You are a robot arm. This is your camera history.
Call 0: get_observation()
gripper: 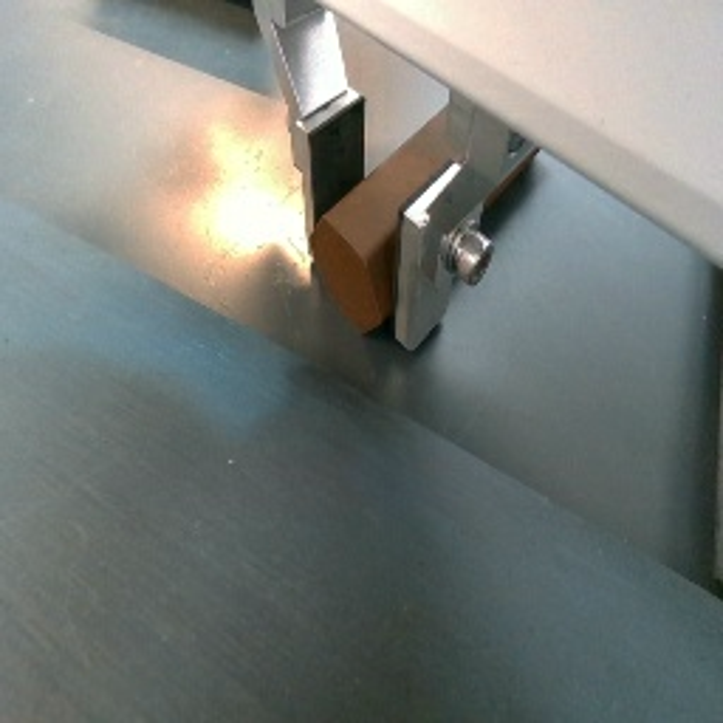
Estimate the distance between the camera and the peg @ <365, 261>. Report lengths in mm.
132
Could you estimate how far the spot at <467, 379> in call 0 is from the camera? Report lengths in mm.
139
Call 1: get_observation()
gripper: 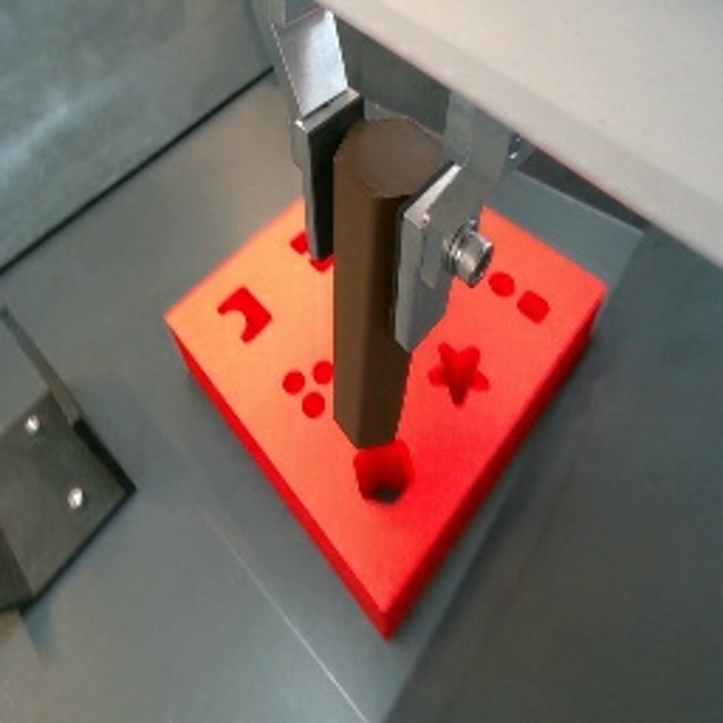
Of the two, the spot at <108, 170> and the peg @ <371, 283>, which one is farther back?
spot at <108, 170>
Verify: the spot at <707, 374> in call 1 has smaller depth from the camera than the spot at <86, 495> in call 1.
yes
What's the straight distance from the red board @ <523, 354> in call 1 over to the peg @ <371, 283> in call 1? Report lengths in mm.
181
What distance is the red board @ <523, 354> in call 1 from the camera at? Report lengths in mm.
286
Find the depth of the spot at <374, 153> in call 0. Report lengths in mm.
181
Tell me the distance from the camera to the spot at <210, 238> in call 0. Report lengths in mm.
164
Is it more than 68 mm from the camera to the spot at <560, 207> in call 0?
yes
